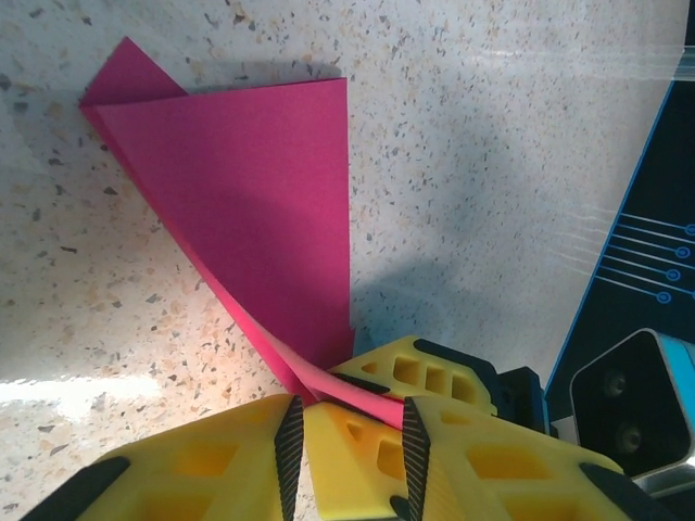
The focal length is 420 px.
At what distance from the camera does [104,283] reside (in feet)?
0.322

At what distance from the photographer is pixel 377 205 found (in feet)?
0.552

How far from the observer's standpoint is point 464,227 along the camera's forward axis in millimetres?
236

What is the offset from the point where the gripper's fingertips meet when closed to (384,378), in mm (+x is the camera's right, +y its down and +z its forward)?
(12, 8, 59)

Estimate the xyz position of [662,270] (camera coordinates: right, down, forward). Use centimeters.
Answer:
(48.7, 1.7, 64.5)

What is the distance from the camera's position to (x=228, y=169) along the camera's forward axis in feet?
0.363

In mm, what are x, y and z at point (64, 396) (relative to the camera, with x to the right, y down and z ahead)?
(-67, 32, 99)

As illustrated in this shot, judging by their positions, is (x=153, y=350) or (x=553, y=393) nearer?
(x=153, y=350)

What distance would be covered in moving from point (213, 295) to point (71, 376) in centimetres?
3.9

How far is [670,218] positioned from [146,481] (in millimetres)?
803

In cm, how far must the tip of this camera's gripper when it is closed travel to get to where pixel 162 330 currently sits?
5.7

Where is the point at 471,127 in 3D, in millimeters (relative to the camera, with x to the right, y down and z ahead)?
(61, -65, 206)

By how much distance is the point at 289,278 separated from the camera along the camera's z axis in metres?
0.141

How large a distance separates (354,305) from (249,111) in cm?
9.4

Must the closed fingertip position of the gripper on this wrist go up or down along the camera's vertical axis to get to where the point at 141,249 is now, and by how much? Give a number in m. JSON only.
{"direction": "up", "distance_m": 0.037}

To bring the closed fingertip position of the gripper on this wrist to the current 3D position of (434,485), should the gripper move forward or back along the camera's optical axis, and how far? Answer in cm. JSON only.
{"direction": "back", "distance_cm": 2.6}

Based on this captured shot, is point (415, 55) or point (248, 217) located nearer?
point (248, 217)

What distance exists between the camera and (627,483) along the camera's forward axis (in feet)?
0.193

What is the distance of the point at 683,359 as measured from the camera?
128 mm

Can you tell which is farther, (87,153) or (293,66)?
(293,66)

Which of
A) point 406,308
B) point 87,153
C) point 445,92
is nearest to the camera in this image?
point 87,153

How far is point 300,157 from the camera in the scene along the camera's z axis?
5.04 inches

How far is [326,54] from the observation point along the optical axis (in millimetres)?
126

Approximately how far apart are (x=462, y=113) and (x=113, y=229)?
0.157 meters

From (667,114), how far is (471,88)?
0.669 m

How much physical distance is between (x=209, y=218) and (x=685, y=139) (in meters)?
0.807

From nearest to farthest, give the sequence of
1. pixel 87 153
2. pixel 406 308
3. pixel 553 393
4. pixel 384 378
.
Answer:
pixel 87 153 → pixel 384 378 → pixel 406 308 → pixel 553 393
